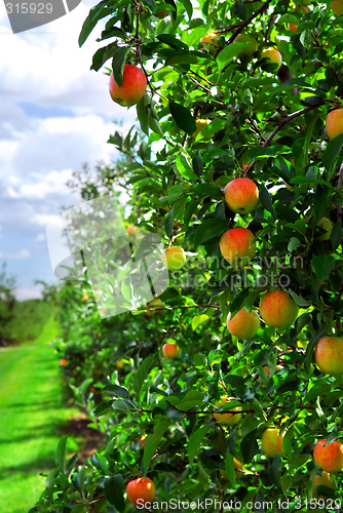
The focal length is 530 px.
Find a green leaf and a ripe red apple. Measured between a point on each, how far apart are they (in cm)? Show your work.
Green leaf: at (153, 443), depth ~ 97.1 cm
Ripe red apple: at (128, 86), depth ~ 90.9 cm
Gap in the image plane ~ 63.1 cm
Depth gap = 97.1 - 90.9 = 6.2 cm
Straight-line distance = sqrt(gap in the image plane**2 + depth gap**2) = sqrt(63.1**2 + 6.2**2) = 63.4 cm
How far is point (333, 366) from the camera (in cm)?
94.6
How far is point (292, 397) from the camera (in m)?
1.192
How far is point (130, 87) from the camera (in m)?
0.913
